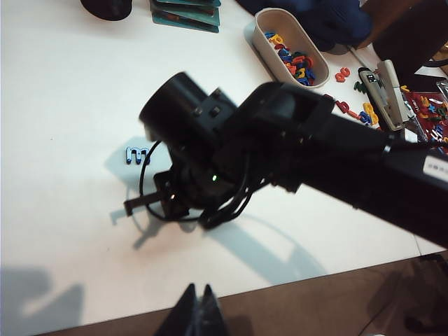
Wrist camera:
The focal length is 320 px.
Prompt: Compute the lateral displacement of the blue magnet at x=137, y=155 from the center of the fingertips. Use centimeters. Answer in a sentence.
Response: With respect to the gripper tips, the lateral displacement of the blue magnet at x=137, y=155 is 13.0 cm left.

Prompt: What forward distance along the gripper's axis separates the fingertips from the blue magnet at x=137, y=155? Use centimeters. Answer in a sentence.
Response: The approach-axis offset between the TCP and the blue magnet at x=137, y=155 is 35.4 cm.

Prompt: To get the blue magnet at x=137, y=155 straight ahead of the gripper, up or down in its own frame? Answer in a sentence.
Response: In gripper coordinates, the vertical direction toward the blue magnet at x=137, y=155 is down.

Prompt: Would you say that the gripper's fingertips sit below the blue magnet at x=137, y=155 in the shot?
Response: Yes.

